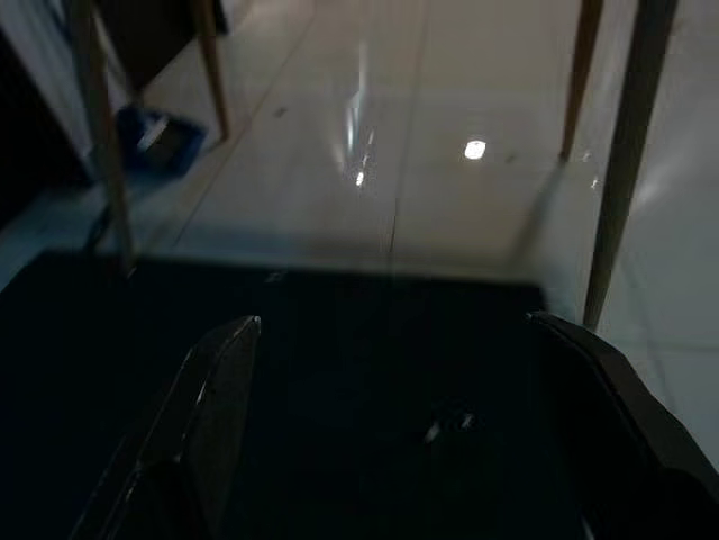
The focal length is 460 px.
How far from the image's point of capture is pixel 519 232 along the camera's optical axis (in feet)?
3.855

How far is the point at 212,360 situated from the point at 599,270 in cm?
91.1

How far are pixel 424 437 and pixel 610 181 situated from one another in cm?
55.1

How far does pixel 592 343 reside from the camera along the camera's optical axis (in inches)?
3.41

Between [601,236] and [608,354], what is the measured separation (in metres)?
0.841

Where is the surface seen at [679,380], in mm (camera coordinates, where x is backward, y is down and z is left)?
(-891, 229, -617)

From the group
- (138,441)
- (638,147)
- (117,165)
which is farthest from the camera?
(117,165)

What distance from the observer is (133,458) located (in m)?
0.067

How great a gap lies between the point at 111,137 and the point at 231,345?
3.358 ft

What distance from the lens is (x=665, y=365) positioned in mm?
913

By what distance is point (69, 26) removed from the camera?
0.797m

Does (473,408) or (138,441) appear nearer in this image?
(138,441)

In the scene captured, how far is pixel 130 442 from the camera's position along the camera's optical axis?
7.6cm

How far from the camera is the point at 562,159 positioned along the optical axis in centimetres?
136.0

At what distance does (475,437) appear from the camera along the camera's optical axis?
0.832m

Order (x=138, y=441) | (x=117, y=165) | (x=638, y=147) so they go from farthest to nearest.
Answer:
(x=117, y=165)
(x=638, y=147)
(x=138, y=441)

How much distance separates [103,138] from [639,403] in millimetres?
1057

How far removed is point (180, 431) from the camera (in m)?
0.069

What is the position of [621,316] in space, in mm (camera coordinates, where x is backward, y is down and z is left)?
(-992, 116, -563)

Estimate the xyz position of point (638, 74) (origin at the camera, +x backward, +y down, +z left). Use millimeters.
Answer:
(-660, -269, -398)

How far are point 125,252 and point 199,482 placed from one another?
1.184 meters

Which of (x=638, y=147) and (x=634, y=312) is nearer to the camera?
(x=638, y=147)
